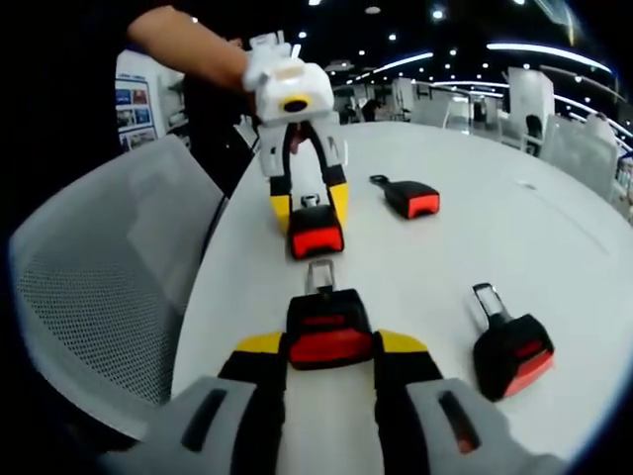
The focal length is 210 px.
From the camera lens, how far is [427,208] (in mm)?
218

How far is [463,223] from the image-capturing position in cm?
20.5

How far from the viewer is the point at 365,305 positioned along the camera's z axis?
14.5 centimetres

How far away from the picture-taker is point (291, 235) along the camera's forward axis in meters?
0.188

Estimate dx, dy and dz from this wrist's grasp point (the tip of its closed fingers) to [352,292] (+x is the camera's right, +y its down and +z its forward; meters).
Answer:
(0.014, -0.029, 0.007)

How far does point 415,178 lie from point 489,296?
26.8 cm

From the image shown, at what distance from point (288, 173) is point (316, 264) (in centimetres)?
10.8

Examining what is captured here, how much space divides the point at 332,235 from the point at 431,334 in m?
0.117

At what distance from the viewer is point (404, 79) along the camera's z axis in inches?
174.38

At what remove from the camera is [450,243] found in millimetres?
182

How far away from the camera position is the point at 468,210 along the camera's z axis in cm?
22.7

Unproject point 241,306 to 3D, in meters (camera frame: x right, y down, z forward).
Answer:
(-0.070, 0.055, 0.160)

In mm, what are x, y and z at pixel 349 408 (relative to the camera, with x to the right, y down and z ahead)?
(14, 91, 86)

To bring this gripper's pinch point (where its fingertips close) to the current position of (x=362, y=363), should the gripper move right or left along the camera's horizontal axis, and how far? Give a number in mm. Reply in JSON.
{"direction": "right", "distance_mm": 19}

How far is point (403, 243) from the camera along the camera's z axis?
0.639ft

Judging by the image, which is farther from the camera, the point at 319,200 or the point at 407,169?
the point at 407,169

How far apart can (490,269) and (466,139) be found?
3.082 feet

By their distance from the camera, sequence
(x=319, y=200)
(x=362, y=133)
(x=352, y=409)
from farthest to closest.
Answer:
(x=362, y=133) → (x=319, y=200) → (x=352, y=409)

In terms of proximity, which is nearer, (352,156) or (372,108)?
(352,156)

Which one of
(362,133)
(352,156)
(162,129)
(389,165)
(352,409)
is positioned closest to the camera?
(352,409)

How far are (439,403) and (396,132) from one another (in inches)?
43.63

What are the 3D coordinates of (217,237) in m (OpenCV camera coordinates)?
(-0.152, -0.005, 0.267)

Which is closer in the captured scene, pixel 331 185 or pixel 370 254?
pixel 370 254

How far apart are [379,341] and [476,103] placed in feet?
22.492

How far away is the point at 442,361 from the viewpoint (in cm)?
9.6

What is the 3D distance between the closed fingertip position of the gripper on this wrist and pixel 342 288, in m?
0.045

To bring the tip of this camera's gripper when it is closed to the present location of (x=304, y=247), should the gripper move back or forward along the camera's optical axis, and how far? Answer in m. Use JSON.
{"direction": "forward", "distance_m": 0.062}
